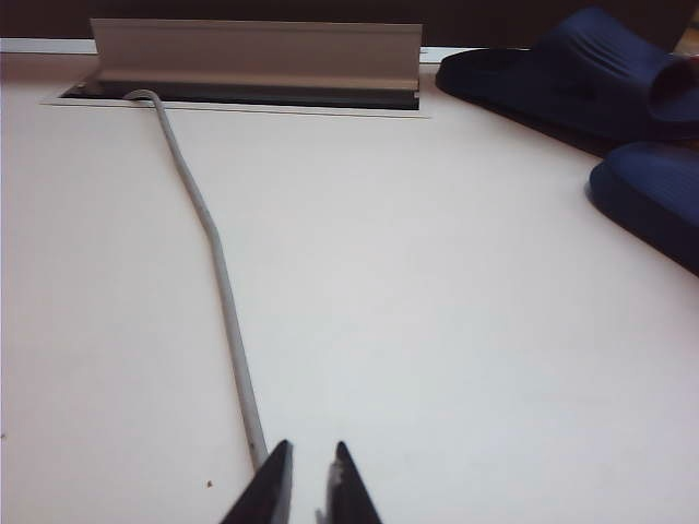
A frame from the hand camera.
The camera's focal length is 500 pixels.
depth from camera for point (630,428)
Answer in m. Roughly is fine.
Approximately 0.22 m.
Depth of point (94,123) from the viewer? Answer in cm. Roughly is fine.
Approximately 47 cm.
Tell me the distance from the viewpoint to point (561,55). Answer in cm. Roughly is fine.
Approximately 41 cm.
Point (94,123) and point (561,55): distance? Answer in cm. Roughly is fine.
Approximately 42 cm.
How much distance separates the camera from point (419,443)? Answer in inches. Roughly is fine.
Approximately 8 in.
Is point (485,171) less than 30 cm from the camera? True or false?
False.
